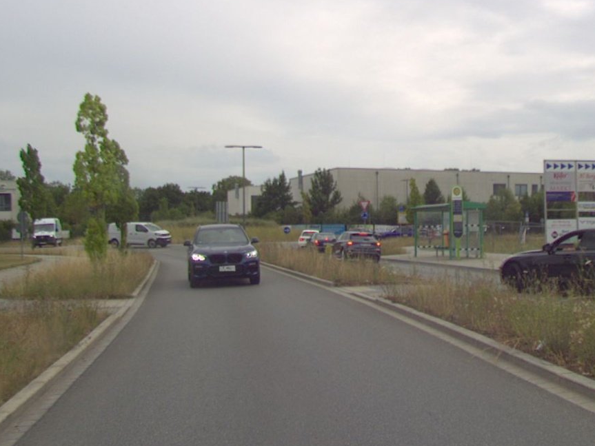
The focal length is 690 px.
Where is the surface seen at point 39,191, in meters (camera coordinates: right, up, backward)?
(-18.44, 2.14, -51.65)

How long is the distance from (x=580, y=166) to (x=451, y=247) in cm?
1026

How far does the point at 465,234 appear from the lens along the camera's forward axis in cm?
3160

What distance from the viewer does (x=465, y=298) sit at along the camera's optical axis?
10799 mm

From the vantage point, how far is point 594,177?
66.9 ft

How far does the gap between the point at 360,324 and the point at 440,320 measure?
128cm

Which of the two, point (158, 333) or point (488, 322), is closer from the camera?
point (488, 322)

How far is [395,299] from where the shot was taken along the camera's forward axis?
40.2 feet

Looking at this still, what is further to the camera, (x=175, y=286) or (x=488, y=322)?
(x=175, y=286)

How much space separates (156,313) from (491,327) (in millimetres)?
7146

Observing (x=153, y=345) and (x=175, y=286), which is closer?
(x=153, y=345)

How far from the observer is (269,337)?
371 inches

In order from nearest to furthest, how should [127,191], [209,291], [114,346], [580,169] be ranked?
1. [114,346]
2. [209,291]
3. [580,169]
4. [127,191]

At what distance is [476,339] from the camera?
7.90 meters

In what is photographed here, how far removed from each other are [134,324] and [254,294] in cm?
515

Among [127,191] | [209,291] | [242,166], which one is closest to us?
[209,291]

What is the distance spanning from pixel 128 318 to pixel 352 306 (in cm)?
408

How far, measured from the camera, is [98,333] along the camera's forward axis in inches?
393

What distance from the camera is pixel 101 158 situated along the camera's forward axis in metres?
23.7

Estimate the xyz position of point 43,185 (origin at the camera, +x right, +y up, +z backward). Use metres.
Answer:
(-18.33, 2.65, -52.15)

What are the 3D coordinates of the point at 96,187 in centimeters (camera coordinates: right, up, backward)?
(-657, 115, -2348)

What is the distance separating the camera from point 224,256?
735 inches

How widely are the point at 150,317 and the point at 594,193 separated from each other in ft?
46.6
